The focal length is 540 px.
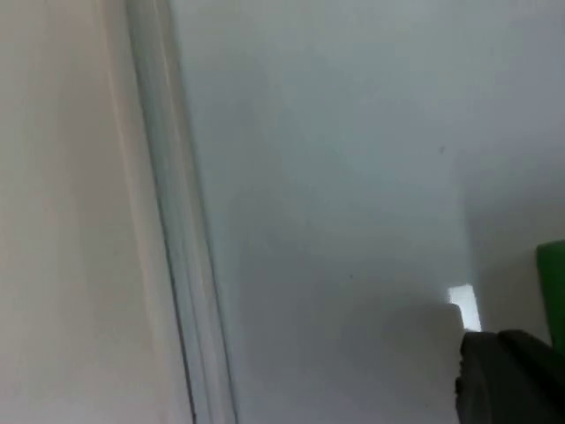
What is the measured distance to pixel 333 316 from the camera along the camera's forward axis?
14.4 cm

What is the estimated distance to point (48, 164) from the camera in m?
0.144

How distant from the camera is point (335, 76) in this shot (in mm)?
148

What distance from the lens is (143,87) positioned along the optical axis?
0.479 ft

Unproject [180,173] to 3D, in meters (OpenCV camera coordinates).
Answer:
(-0.028, -0.013, 0.145)

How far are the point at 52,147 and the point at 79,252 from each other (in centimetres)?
2.9

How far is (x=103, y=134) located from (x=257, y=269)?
0.179 feet

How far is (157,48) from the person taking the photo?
14.6 cm

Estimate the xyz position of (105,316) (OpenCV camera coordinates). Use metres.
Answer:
(-0.047, 0.025, 0.142)

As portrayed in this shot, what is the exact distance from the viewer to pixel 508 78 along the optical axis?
150 millimetres

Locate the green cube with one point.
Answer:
[553, 287]

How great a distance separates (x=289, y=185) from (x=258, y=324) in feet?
0.125

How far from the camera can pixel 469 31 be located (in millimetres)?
150

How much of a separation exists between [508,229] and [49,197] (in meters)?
0.122

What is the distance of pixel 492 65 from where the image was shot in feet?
0.492
